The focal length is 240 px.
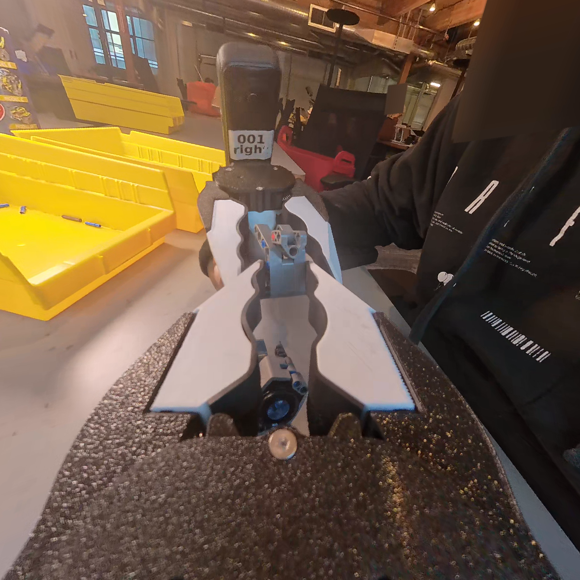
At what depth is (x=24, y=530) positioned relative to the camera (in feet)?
0.414

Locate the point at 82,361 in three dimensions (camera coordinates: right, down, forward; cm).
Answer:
(-17.4, 6.0, 20.5)

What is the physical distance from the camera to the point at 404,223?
402mm

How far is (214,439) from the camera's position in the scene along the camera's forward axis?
5.3 cm

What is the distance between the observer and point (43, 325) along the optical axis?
0.742 feet

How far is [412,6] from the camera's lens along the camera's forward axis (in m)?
4.379

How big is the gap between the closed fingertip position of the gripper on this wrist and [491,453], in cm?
12.0

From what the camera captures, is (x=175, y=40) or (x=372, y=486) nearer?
(x=372, y=486)

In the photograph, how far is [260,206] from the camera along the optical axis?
21.7 cm

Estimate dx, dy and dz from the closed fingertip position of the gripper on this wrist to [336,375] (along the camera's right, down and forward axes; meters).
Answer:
(0.014, 0.040, -0.081)

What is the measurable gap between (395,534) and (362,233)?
1.380ft

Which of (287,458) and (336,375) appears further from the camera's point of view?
(336,375)

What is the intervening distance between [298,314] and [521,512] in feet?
0.768

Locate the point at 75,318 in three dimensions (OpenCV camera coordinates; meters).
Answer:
(-0.210, 0.028, 0.238)

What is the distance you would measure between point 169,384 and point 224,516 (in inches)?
1.46

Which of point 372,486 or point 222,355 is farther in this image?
point 222,355

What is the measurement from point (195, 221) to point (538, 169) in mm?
410

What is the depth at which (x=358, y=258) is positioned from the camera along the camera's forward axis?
41.9cm

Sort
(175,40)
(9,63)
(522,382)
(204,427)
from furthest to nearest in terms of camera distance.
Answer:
(175,40), (9,63), (522,382), (204,427)

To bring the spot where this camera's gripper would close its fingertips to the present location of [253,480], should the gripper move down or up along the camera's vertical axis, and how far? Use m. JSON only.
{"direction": "down", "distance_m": 0.051}

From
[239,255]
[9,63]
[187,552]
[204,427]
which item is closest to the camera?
[187,552]

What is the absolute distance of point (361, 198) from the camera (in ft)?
1.363

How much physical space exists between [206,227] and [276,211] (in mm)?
71

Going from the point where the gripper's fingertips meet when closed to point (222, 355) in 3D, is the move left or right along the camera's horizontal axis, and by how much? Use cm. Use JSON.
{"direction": "left", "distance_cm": 2.2}

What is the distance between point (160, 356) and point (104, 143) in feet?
2.071

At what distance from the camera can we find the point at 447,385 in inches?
2.70

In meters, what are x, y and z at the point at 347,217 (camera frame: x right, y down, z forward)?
(0.095, -0.121, 0.406)
